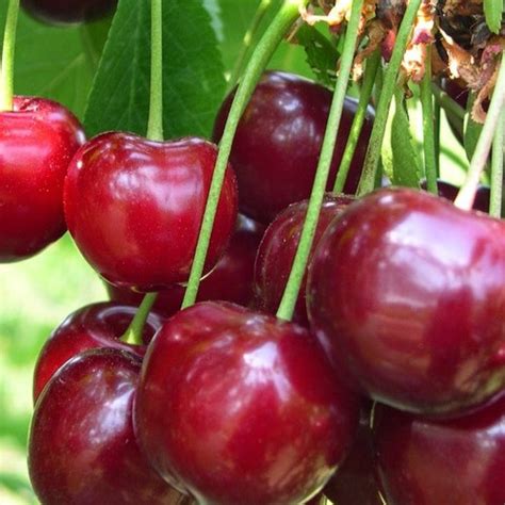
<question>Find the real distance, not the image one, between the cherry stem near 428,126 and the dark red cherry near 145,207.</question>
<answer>Around 46 mm.</answer>
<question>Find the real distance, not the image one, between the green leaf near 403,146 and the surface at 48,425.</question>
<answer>Around 65 mm.</answer>
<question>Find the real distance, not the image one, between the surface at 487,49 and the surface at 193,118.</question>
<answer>Around 59 mm.</answer>
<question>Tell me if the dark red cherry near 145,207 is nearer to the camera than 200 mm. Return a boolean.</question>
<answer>False</answer>
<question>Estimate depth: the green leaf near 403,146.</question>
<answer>Around 276 mm.</answer>
